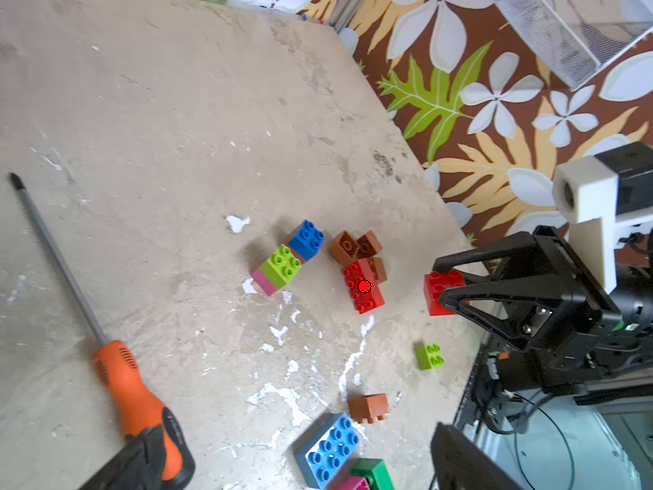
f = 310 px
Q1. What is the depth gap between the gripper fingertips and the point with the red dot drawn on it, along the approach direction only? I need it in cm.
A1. About 29.0 centimeters

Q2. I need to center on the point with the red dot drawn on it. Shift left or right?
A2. Right

